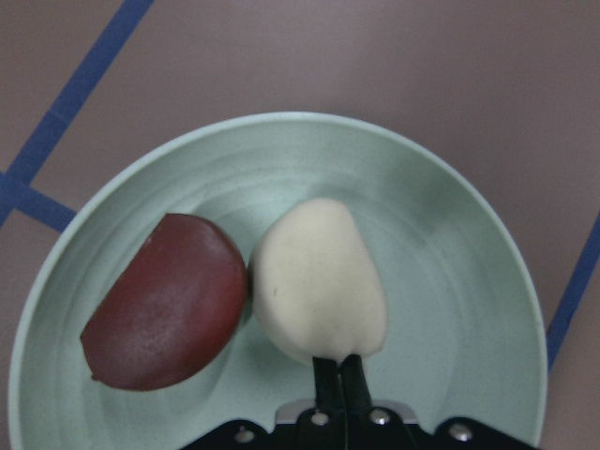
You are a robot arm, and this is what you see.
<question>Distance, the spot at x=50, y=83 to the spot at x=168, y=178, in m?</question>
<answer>0.065 metres</answer>
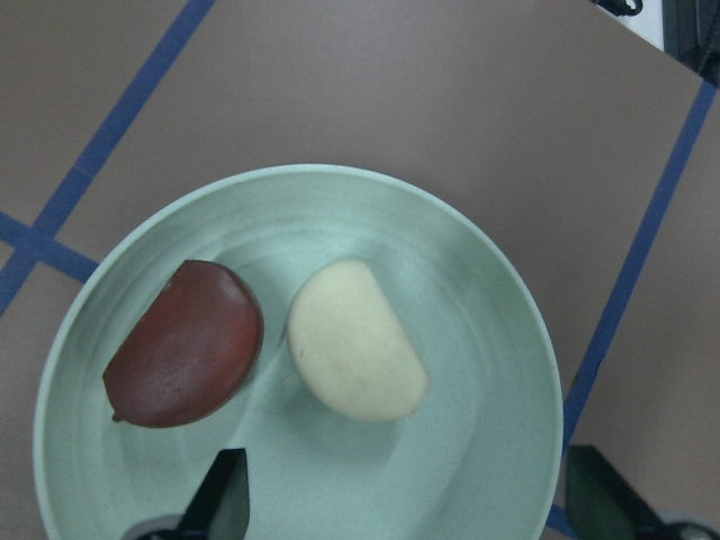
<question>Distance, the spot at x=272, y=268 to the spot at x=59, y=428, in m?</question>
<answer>0.097 metres</answer>
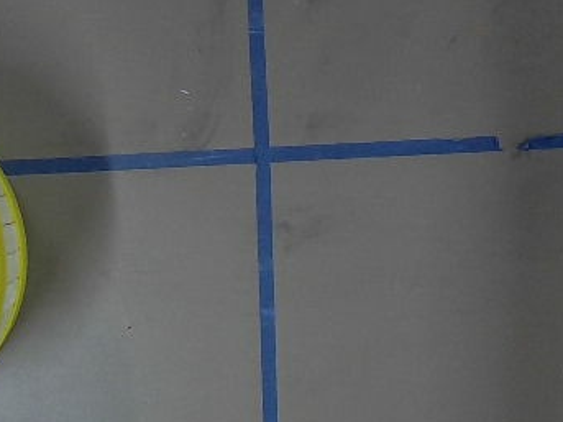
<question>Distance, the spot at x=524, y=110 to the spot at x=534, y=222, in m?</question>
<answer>0.073 metres</answer>
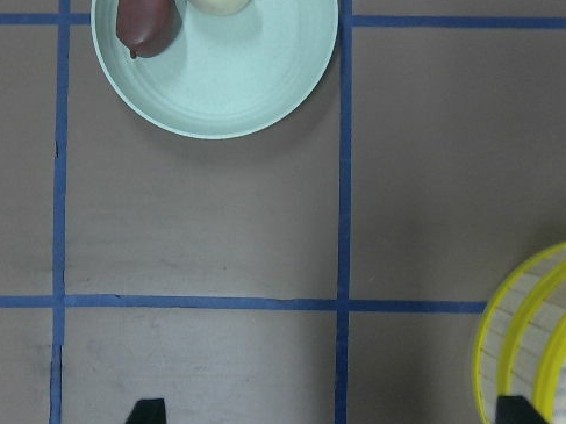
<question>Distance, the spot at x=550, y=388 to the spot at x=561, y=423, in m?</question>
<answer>0.053 metres</answer>
